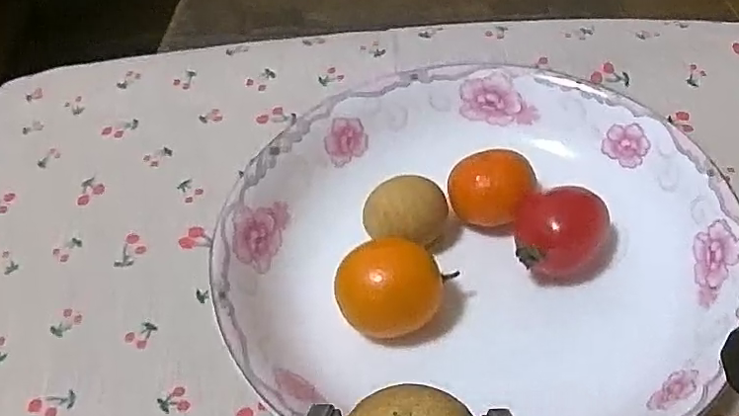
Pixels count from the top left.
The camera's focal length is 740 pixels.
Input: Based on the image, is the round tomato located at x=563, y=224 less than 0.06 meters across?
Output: Yes.
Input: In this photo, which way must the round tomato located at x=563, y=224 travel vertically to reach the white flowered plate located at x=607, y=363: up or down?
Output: down
